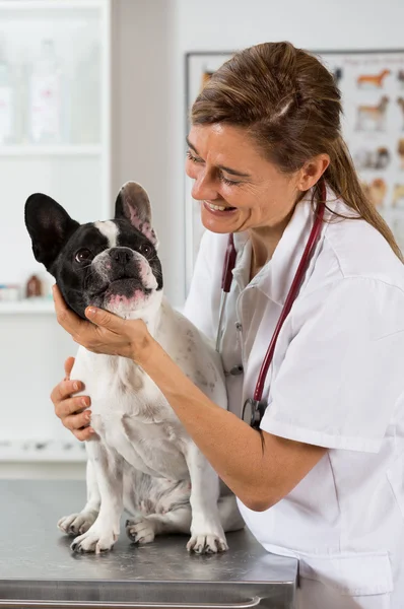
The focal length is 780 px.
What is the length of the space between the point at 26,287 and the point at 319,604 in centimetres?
176

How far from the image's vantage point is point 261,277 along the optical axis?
1.24 metres

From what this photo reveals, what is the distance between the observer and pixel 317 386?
1.06 metres

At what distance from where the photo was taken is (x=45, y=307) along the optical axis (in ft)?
8.41

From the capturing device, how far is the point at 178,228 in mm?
2717

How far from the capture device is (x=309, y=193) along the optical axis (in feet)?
4.07

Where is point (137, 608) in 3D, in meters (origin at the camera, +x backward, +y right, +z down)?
(-1.05, -0.09, 0.41)

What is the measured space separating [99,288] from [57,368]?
5.53 feet

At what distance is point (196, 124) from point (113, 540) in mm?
648

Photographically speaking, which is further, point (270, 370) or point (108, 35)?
point (108, 35)

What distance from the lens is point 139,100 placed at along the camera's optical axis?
2.71 metres

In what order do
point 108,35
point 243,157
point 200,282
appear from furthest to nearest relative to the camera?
point 108,35, point 200,282, point 243,157

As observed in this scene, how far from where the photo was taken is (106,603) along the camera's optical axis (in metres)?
1.05

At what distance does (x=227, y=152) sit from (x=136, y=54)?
1.71 metres

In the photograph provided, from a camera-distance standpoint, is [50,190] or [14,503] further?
[50,190]

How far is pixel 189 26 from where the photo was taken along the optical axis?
8.74 ft

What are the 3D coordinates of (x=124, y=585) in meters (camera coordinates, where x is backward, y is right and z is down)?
(-1.05, -0.10, 0.38)

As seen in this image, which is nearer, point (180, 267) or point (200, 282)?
point (200, 282)

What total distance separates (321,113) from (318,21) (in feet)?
5.43

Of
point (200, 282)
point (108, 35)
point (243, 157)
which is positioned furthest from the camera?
point (108, 35)

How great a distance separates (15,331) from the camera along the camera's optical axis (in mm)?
2752

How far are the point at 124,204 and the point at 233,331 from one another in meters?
0.30

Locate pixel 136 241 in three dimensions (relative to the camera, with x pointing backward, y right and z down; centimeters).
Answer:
(-119, -10, -10)
